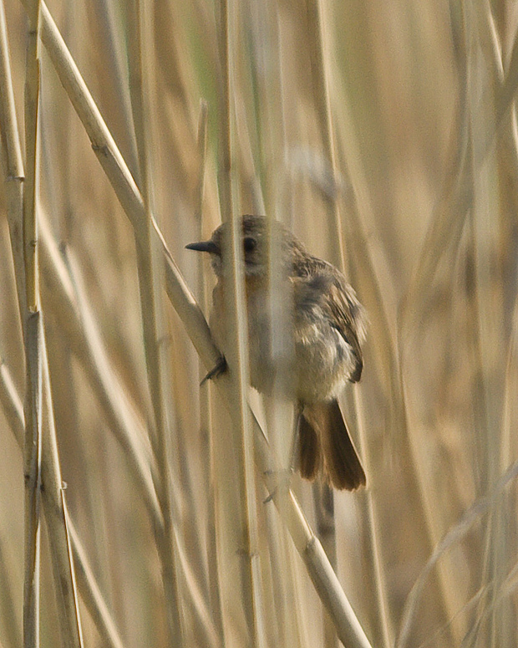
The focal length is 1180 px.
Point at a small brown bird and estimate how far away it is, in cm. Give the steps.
Location: (312, 341)
Opposite edges: (254, 216), (354, 487)
Apparent size = sqrt((354 - 254)^2 + (487 - 216)^2) = 289 px
Physical size: about 11.3 cm
Distance from the camera = focal length * physical size / apparent size = 1180 * 11.3 / 289 = 46.1 cm
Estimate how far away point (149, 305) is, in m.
0.33
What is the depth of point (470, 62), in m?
0.36
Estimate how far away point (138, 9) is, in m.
0.32
